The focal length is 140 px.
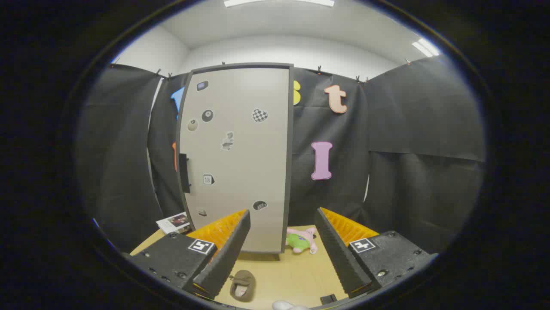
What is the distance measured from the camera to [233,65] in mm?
371

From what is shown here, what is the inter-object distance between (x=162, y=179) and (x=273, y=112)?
1.104m

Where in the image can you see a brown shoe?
(242,285)

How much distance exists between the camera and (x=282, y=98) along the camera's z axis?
397 mm

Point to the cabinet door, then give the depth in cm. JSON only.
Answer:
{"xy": [245, 129], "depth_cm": 40.2}

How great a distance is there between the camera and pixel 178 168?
38.8cm

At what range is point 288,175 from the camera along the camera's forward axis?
17.05 inches

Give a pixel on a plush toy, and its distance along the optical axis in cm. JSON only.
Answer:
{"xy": [303, 241], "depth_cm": 60.6}

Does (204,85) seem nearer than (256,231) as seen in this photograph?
Yes

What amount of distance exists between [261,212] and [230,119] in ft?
1.168

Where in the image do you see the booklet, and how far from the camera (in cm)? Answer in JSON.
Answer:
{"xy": [174, 222], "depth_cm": 57.2}

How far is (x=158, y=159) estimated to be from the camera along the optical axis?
83.7 cm

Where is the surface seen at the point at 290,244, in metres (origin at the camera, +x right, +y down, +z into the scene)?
(0.059, 0.508, 0.618)

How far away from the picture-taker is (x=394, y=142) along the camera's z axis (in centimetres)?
71.5

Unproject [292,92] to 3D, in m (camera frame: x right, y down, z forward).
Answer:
(0.042, -0.247, 0.395)

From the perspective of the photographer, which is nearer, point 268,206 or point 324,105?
point 268,206

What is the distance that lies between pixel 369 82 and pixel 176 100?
1644 millimetres

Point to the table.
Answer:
(292, 275)

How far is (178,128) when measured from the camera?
0.374 m

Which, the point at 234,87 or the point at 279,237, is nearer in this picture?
the point at 234,87

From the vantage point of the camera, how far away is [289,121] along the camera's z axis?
0.408 meters

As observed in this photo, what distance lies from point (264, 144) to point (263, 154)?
3.7 cm
